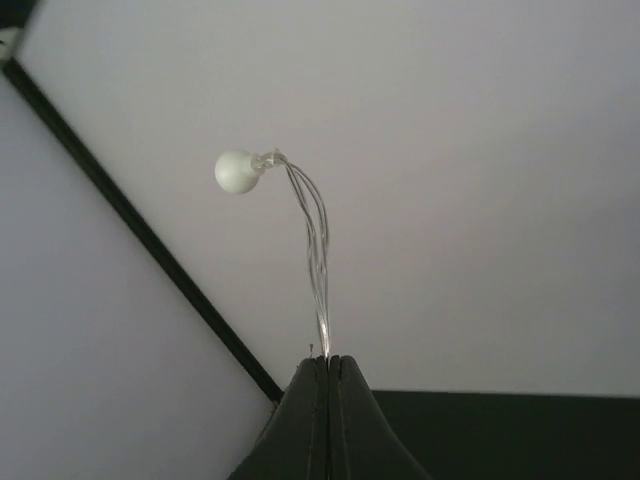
> Which is further into the scene, pixel <174, 390> or pixel <358, 421>? Answer in a sentence.
Out of pixel <174, 390> and pixel <358, 421>, the one further from the camera is pixel <174, 390>.
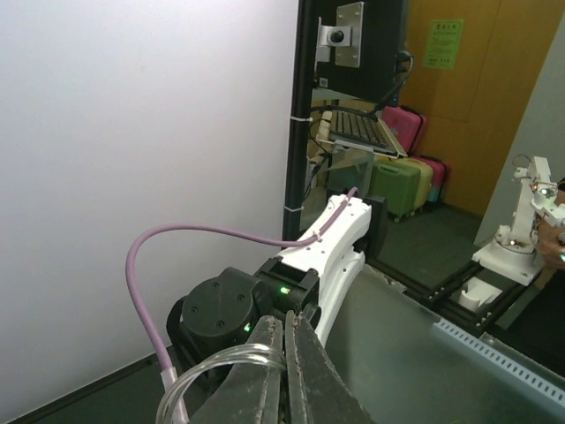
> Which is further into the scene, pixel <13, 49> or pixel <462, 367>? Answer in a sentence.
Out of pixel <13, 49> and pixel <462, 367>, the one further from the camera is pixel <462, 367>.
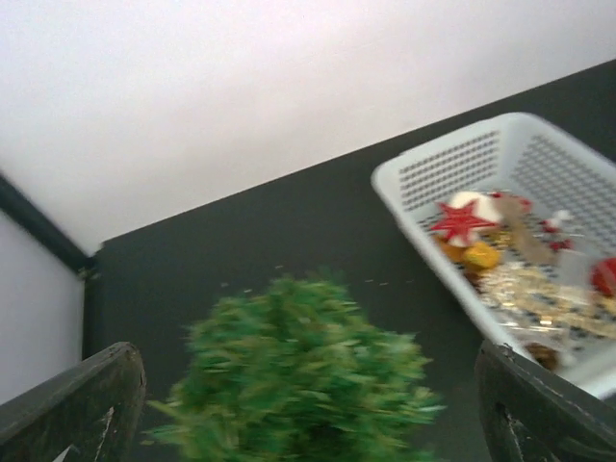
> Which is further into the scene, pixel <58, 41> or pixel <309, 356>? Answer in a sentence.
Out of pixel <58, 41> and pixel <309, 356>, the one further from the camera is pixel <58, 41>.
